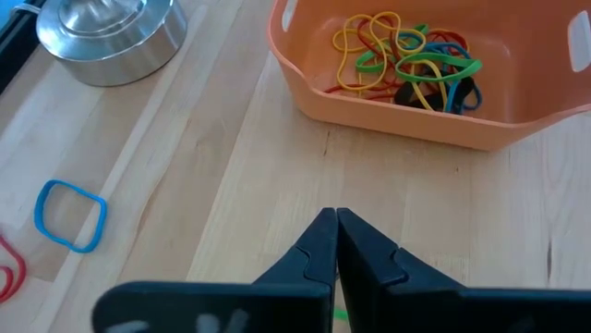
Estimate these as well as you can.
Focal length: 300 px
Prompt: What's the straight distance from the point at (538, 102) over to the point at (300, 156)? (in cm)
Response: approximately 18.0 centimetres

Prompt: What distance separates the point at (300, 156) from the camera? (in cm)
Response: approximately 23.9 centimetres

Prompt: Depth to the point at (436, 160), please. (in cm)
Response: approximately 23.1 centimetres

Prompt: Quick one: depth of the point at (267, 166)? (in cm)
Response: approximately 23.7 centimetres

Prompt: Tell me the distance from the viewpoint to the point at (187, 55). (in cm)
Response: approximately 28.7 centimetres

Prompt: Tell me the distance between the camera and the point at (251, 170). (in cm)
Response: approximately 23.6 centimetres

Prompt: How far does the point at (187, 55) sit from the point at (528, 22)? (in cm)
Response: approximately 29.7 centimetres

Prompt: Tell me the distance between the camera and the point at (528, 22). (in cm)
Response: approximately 23.9 centimetres

